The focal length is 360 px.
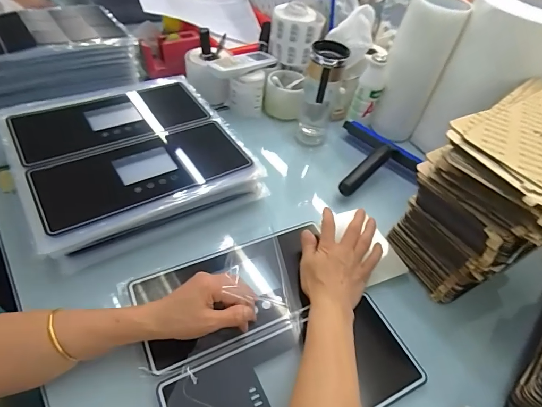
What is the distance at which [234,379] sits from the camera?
40.2 centimetres

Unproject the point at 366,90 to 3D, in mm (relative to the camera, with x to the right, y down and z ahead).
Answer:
(190, -225, 722)

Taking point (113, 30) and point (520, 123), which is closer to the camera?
point (520, 123)

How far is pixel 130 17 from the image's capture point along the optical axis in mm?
1016

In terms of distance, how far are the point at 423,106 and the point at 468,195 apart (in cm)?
35.7

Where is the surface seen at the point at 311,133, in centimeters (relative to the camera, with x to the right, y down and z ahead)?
(8.0, -14.0, 72.3)

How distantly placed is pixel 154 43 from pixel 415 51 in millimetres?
597

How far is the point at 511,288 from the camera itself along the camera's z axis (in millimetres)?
736

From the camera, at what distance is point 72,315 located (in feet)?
1.26

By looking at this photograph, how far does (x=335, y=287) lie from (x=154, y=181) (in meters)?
0.28

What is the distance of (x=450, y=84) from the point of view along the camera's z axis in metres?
0.67

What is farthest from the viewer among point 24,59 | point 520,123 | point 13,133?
point 24,59

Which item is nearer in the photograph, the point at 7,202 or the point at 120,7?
the point at 7,202

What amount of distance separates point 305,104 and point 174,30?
14.06 inches

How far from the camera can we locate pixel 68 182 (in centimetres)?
49.3

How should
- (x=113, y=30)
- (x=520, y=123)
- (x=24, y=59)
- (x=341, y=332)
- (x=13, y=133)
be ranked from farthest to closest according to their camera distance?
(x=113, y=30), (x=24, y=59), (x=13, y=133), (x=520, y=123), (x=341, y=332)

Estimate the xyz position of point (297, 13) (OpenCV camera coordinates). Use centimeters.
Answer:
(5.2, -37.5, 71.8)

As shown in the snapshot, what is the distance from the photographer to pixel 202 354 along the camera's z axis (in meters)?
0.41

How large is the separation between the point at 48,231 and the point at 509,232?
0.53 m

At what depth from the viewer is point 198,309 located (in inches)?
15.51

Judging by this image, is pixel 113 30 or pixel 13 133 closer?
pixel 13 133

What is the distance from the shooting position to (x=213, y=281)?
0.41 meters

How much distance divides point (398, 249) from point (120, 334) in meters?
0.41
